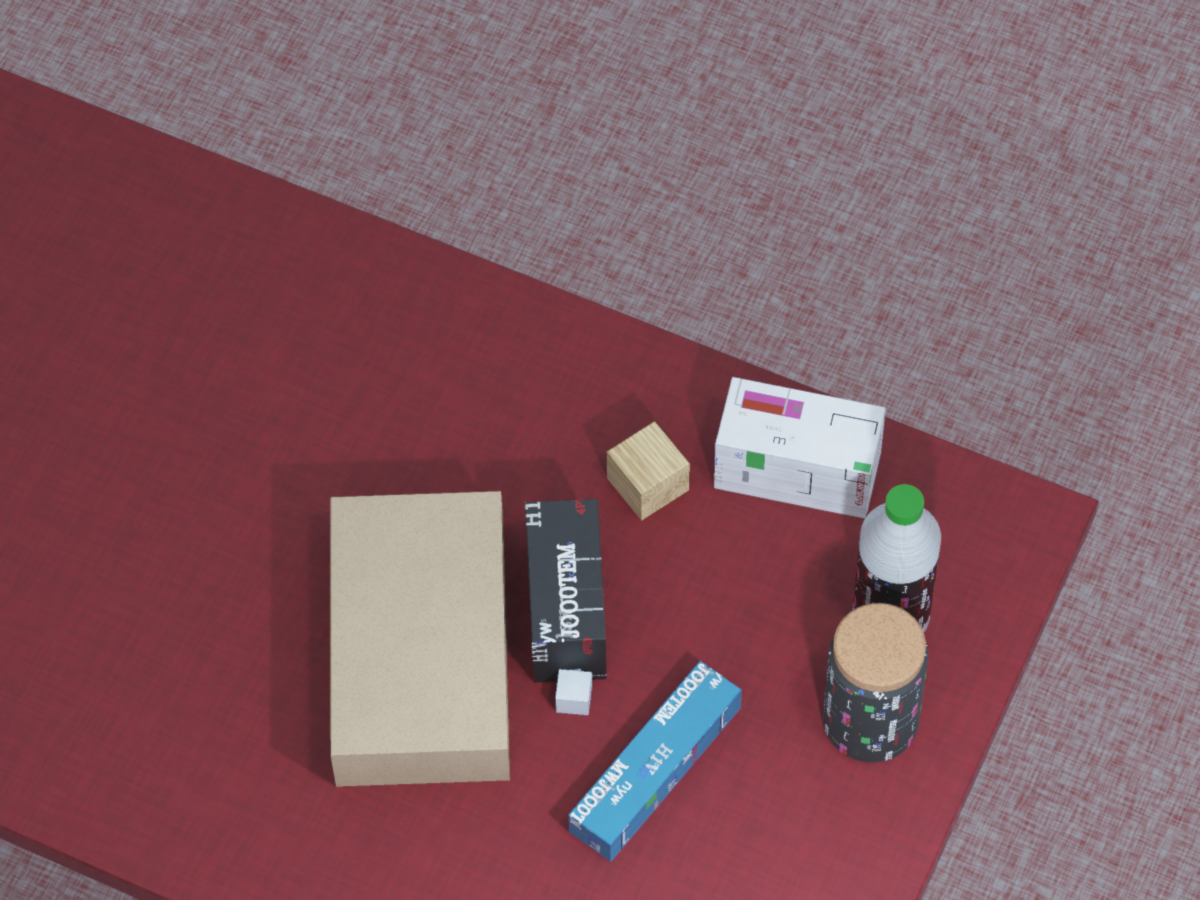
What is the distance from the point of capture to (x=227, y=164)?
346.5 centimetres

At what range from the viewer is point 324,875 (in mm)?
3140

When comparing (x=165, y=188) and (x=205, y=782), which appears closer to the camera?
(x=205, y=782)

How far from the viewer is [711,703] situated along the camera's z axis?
3.168 m

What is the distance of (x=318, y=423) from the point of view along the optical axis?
3339 mm

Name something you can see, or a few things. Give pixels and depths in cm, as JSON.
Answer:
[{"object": "box", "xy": [655, 761], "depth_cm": 314.4}, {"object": "bottle", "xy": [899, 555], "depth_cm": 310.0}]

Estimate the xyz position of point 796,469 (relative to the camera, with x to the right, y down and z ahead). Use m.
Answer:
(0.163, 0.016, 3.241)

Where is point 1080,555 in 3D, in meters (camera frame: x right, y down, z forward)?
(0.528, 0.116, 4.285)

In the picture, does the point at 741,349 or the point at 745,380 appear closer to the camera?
the point at 745,380

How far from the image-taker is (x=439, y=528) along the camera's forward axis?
10.555 feet

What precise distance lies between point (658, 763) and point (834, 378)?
4.309 feet

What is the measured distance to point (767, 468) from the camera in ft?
10.666

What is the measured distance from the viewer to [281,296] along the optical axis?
339.9 centimetres

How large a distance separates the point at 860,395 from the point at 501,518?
48.29 inches

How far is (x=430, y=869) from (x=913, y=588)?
450mm

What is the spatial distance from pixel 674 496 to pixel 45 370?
55.7cm

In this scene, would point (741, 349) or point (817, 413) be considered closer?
point (817, 413)

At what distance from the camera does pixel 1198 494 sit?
14.171ft
